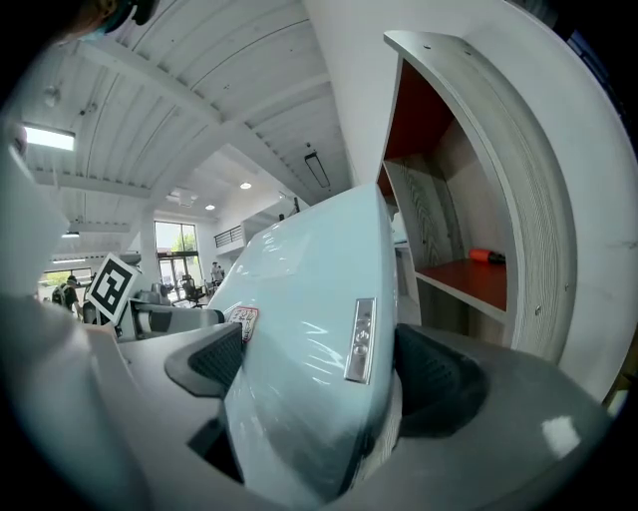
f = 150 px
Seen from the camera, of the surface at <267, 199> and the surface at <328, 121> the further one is the surface at <267, 199>.
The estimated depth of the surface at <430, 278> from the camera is 0.225 meters.
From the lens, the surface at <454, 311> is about 0.272 meters away.
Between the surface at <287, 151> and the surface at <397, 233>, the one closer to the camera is the surface at <397, 233>.
